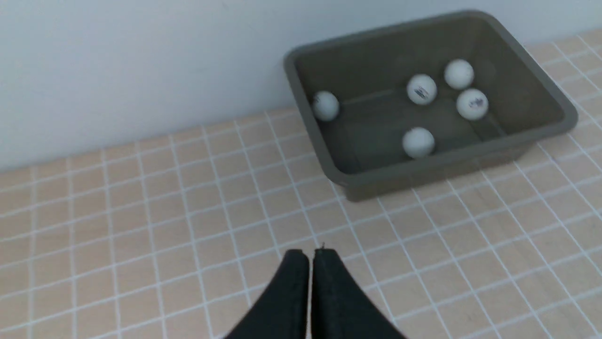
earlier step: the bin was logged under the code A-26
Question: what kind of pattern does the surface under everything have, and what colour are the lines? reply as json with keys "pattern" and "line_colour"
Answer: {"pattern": "tiled grid", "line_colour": "white"}

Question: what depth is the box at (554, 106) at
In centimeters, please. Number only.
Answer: 50.5

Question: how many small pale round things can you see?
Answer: five of them

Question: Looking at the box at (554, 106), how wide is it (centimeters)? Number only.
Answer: 30.5

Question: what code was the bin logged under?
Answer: it was A-26

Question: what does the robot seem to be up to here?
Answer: it looks like it's picking up or putting away small white round things using a dark open container.

